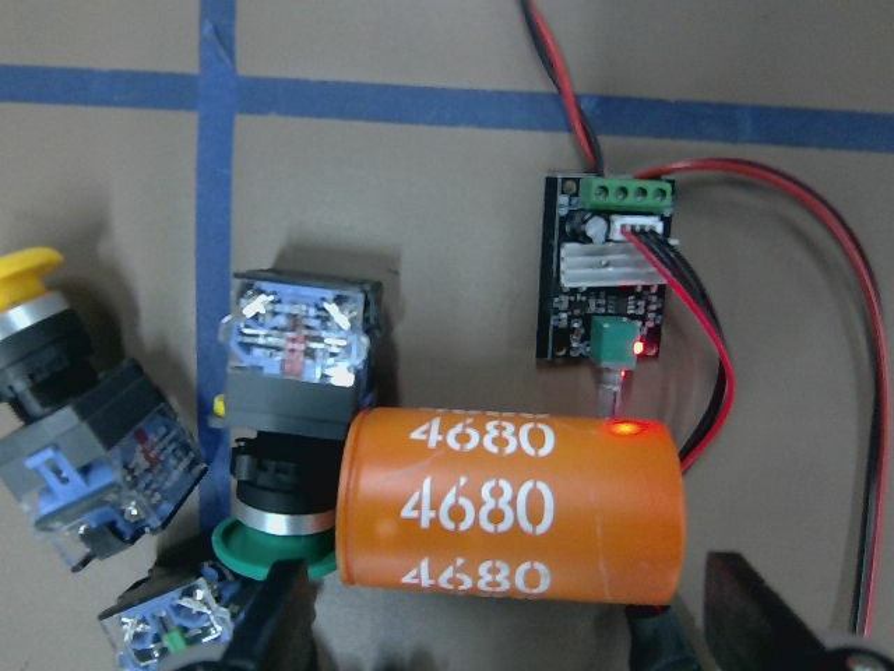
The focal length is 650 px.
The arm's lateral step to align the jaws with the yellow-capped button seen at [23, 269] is 12 centimeters left.
